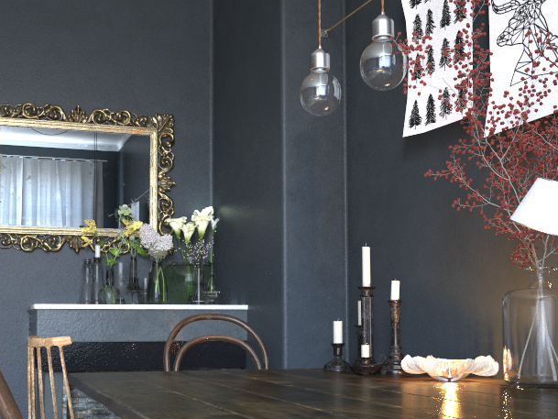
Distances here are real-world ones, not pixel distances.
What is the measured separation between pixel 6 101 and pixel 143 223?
94cm

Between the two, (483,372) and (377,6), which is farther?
(377,6)

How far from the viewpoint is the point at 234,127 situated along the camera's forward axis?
4207 millimetres

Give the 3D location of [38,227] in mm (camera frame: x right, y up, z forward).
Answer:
(-1245, -93, 4152)

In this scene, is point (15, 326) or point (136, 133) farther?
point (136, 133)

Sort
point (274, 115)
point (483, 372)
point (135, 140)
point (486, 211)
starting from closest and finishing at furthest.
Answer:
point (483, 372) < point (486, 211) < point (274, 115) < point (135, 140)

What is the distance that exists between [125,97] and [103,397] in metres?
2.87

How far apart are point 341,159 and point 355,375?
4.54ft

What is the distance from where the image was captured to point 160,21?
4565 millimetres

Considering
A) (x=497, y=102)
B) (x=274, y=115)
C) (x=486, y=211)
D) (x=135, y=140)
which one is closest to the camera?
(x=497, y=102)

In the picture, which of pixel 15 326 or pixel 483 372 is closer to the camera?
pixel 483 372

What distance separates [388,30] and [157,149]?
265 cm

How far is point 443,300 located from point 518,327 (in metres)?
0.91

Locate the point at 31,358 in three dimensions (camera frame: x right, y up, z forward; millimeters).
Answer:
(-622, -374, 1995)

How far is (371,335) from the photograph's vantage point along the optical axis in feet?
8.58

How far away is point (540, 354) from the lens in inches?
73.4

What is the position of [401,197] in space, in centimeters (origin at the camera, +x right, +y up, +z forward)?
(47, 4, 313)

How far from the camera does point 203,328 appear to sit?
12.5ft

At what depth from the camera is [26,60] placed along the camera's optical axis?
428 cm

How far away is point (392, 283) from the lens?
2563 millimetres

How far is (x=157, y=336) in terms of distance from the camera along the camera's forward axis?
3.71 meters

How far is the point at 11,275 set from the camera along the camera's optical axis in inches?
161

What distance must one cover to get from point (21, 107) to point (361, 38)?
6.04 ft
